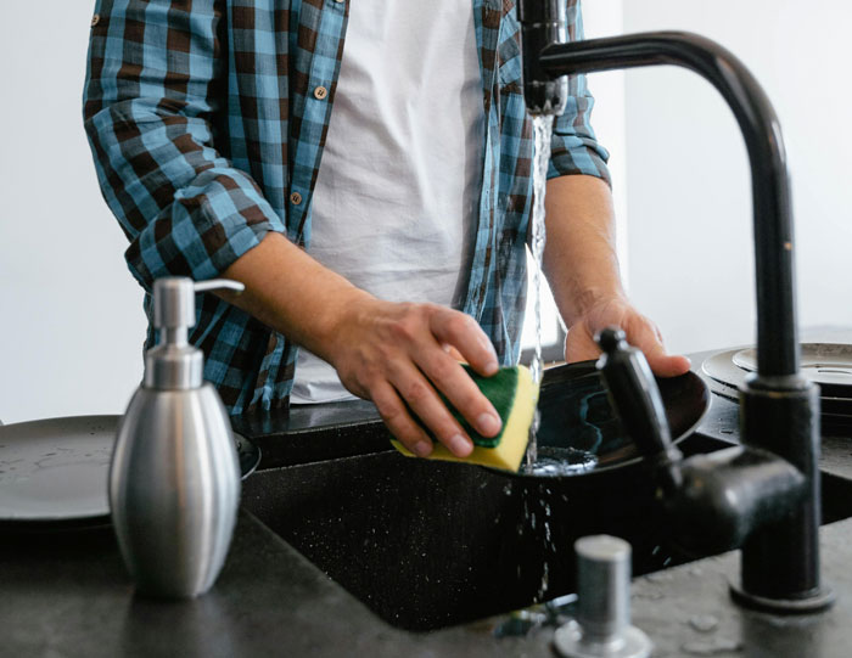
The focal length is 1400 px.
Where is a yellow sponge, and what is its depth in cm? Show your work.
Location: (511, 415)
Endpoints: (460, 461), (532, 381)
Size in pixels = √((532 - 460)² + (461 - 381)²) = 108 px
True size ≈ 7.2 cm
Distance = focal length · true size / size in pixels = 1400 · 7.2 / 108 = 93.3 cm
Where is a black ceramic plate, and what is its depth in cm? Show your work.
Location: (599, 422)
Endpoints: (541, 425), (708, 403)
Size in pixels = √((708 - 541)² + (425 - 403)²) = 168 px
True size ≈ 13.3 cm
Distance = focal length · true size / size in pixels = 1400 · 13.3 / 168 = 110.8 cm
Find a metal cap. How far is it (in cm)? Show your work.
Location: (174, 332)
Endpoints: (164, 389), (189, 279)
Size in pixels = √((189 - 164)² + (389 - 279)²) = 113 px
True size ≈ 6.3 cm
Distance = focal length · true size / size in pixels = 1400 · 6.3 / 113 = 78.1 cm
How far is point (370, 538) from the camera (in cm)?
117.9
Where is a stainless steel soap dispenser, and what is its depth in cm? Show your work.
Location: (175, 460)
Endpoints: (173, 596), (178, 277)
Size in pixels = √((178 - 173)² + (596 - 277)²) = 319 px
True size ≈ 17.6 cm
Distance = focal length · true size / size in pixels = 1400 · 17.6 / 319 = 77.2 cm
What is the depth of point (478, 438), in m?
0.911
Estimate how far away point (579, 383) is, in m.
1.149
